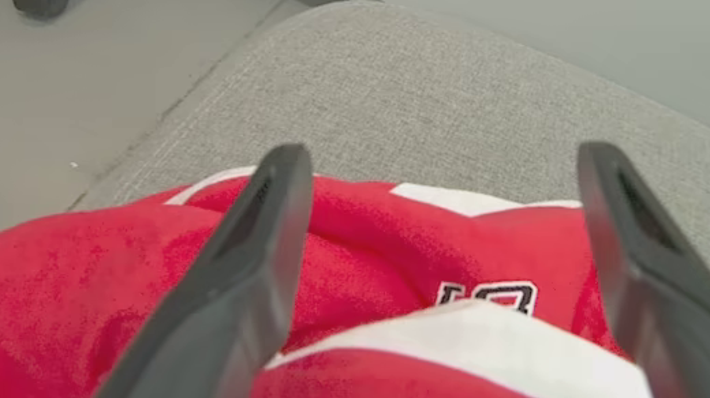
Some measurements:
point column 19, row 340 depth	19.6 cm
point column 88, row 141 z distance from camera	74.8 cm
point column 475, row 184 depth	30.0 cm
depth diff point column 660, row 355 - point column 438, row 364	-6.7 cm
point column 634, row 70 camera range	67.2 cm
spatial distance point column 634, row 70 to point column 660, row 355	67.1 cm
